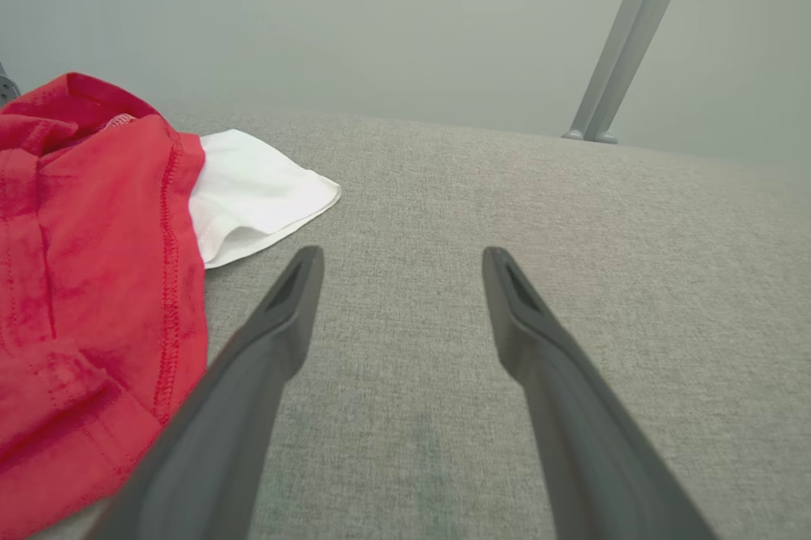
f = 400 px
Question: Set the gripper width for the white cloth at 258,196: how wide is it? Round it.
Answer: 7 cm wide.

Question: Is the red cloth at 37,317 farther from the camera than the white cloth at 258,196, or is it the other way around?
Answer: It's the white cloth.

